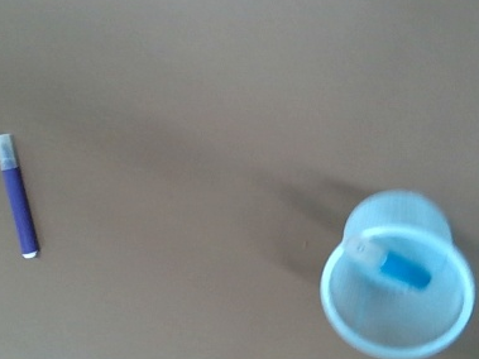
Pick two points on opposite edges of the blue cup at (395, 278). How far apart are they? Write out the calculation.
Actual span ≈ 8.8 cm
Edge pixels: (325, 312), (457, 249)
Span in pixels = √((457 - 325)² + (312 - 249)²) = 146 px
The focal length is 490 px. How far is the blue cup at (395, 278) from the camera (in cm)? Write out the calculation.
Depth = focal length × actual span / span in pixels = 490 × 8.8 / 146 = 29.5 cm
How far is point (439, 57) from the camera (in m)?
0.34
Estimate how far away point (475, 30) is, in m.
0.33
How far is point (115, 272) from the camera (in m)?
0.50
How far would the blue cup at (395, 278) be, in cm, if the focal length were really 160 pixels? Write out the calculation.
Depth = focal length × actual span / span in pixels = 160 × 8.8 / 146 = 9.6 cm
